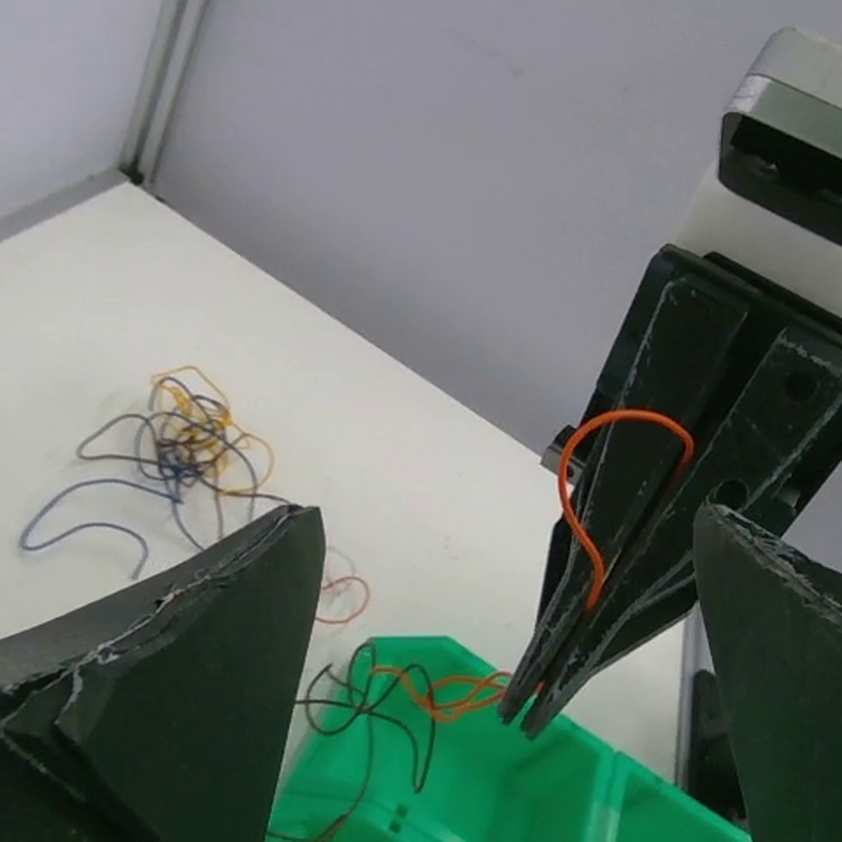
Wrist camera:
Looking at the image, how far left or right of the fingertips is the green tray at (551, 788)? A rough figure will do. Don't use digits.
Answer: Right three centimetres
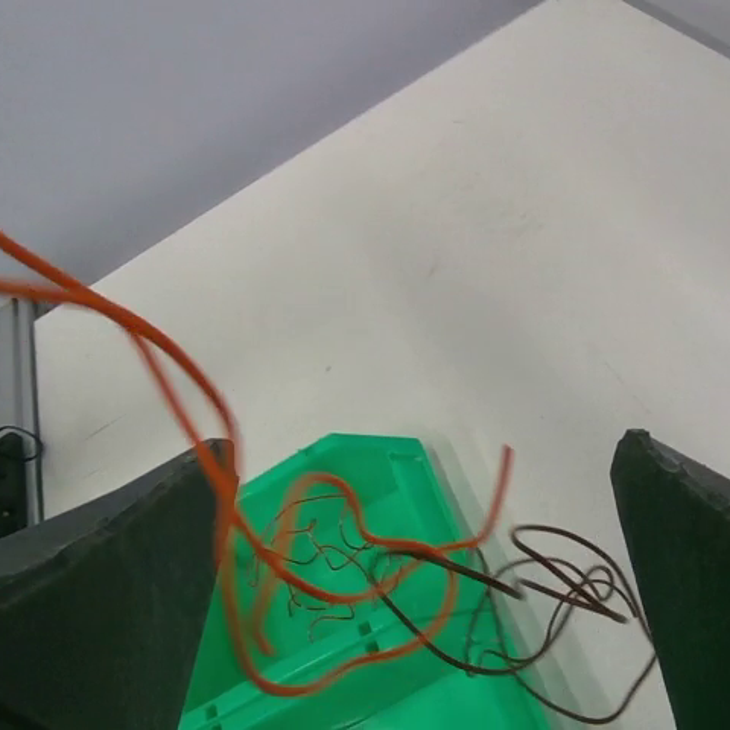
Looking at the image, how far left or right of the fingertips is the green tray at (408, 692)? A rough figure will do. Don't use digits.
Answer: Left one centimetre
